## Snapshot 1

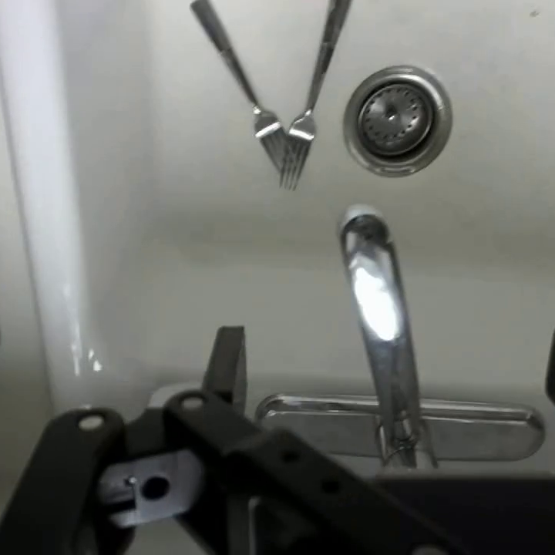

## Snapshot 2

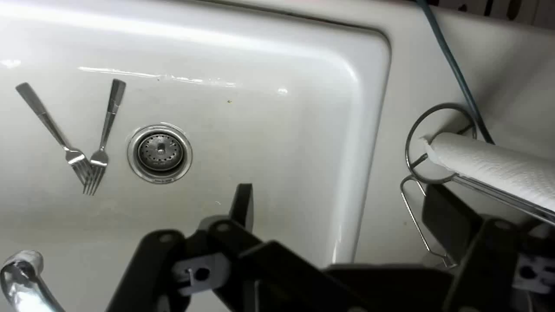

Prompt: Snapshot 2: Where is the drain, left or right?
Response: left

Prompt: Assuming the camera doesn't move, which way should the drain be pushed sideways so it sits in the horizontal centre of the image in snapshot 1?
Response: left

